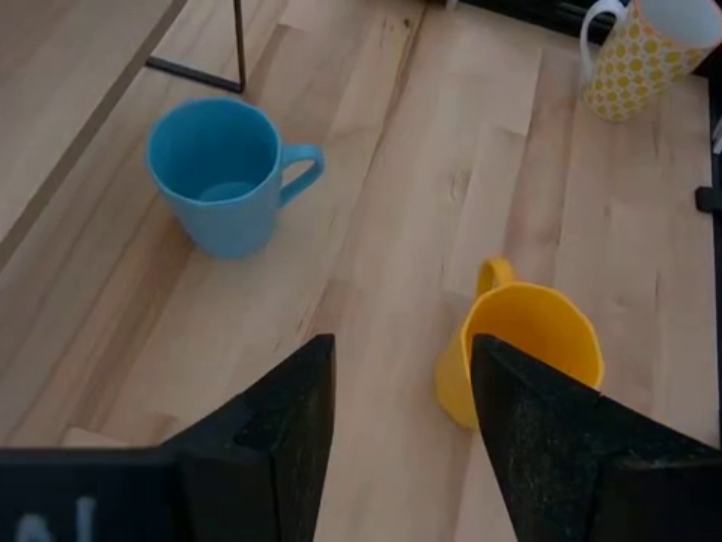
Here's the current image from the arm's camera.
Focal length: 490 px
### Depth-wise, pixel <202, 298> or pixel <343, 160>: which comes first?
pixel <202, 298>

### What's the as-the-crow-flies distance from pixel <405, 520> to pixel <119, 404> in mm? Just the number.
213

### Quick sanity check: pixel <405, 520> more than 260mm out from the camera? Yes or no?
yes

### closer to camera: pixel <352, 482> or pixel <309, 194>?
pixel <352, 482>

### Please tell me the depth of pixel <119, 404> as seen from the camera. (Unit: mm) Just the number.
337

